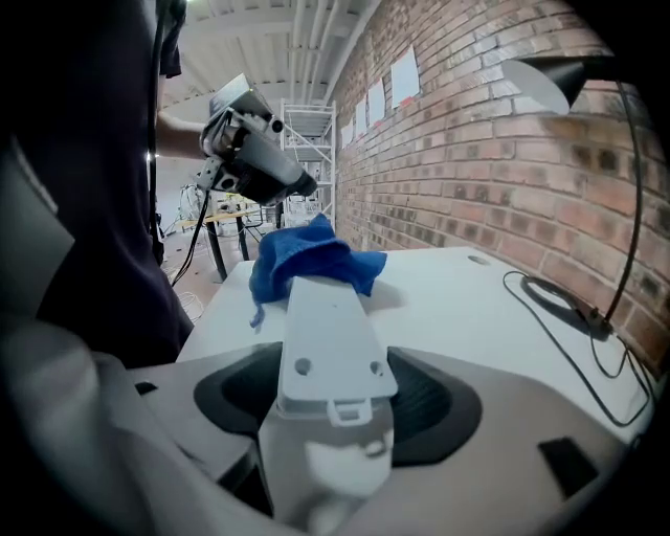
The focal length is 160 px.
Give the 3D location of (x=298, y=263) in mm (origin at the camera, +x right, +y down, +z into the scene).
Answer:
(-35, -2, 156)

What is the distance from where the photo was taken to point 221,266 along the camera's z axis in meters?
1.617

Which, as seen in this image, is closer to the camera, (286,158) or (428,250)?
(286,158)

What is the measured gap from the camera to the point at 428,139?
0.455m

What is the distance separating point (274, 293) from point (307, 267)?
47mm

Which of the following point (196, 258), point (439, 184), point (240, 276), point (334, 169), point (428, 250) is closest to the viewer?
point (240, 276)

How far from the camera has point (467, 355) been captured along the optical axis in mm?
101

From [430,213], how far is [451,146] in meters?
0.252

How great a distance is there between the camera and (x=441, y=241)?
0.504m

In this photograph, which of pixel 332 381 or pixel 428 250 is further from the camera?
pixel 428 250

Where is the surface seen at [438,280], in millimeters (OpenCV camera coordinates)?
(163, 22, 220)

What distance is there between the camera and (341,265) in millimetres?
160

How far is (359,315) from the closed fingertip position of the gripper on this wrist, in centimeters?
3.1

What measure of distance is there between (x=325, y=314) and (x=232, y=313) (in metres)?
0.110

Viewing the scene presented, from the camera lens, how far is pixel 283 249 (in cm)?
16.0

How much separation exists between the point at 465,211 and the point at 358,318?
524 mm

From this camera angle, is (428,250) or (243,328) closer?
(243,328)

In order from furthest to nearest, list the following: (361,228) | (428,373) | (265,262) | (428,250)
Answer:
(361,228) → (428,250) → (265,262) → (428,373)

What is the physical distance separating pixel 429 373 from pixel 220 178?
260 millimetres

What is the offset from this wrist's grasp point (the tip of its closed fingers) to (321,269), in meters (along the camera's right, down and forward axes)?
(-0.005, -0.049, 0.052)

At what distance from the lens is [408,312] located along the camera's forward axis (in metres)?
0.157

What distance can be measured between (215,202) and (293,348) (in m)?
1.784

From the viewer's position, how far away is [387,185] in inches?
30.92

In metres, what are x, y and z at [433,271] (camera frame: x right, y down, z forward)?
(0.172, 0.010, 0.246)

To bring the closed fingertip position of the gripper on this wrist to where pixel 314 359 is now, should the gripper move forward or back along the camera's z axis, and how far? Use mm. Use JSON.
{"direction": "back", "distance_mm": 32}

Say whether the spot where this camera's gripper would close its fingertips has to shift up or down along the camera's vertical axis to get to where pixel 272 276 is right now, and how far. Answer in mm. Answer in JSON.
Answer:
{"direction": "up", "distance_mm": 42}

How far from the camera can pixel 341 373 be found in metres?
0.068
